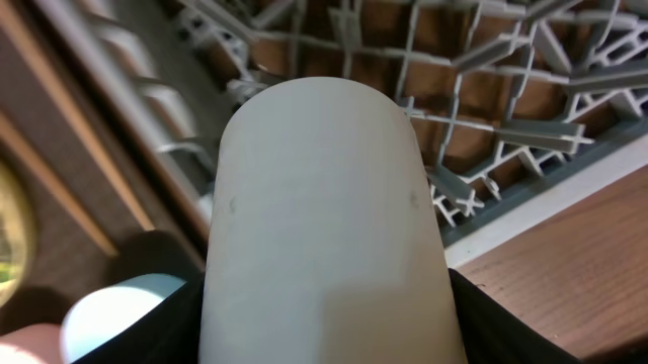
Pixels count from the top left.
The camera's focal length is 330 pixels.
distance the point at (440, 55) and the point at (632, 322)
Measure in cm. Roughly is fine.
25 centimetres.

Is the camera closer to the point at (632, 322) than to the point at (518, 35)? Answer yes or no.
No.

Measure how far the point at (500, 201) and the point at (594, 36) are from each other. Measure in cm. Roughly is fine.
12 centimetres.

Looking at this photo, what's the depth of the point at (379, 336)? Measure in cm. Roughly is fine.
6 centimetres.

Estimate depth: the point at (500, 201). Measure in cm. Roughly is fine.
23 centimetres.

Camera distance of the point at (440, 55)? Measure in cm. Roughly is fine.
23 centimetres.

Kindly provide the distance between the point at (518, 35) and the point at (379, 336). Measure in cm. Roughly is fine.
23 centimetres.

